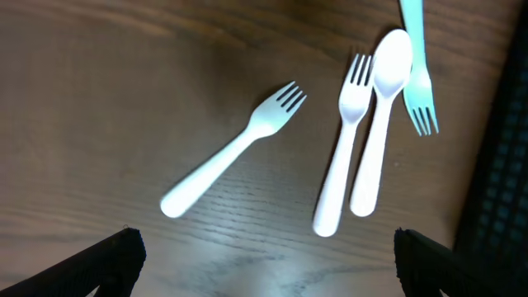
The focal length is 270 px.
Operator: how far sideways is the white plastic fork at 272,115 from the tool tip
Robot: 0.6 centimeters right
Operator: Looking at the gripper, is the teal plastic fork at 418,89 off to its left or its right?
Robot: right
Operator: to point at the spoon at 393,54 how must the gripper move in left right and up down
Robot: 10.6 centimeters right and 4.5 centimeters up
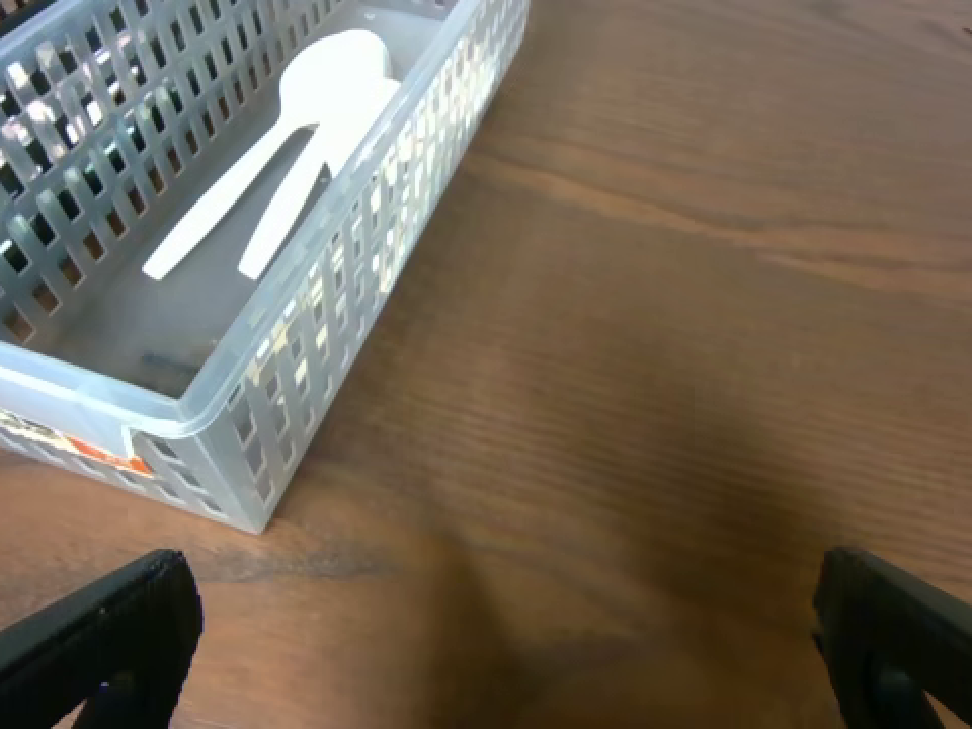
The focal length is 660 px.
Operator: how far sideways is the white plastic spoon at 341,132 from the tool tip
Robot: 7.3 centimeters left
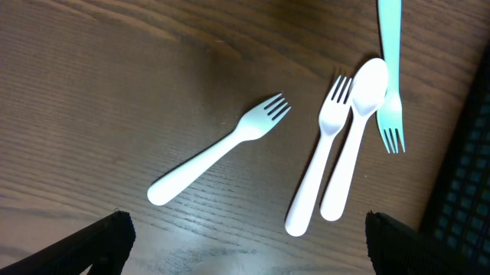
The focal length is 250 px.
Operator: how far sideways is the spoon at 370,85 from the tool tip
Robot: 11.6 centimeters right
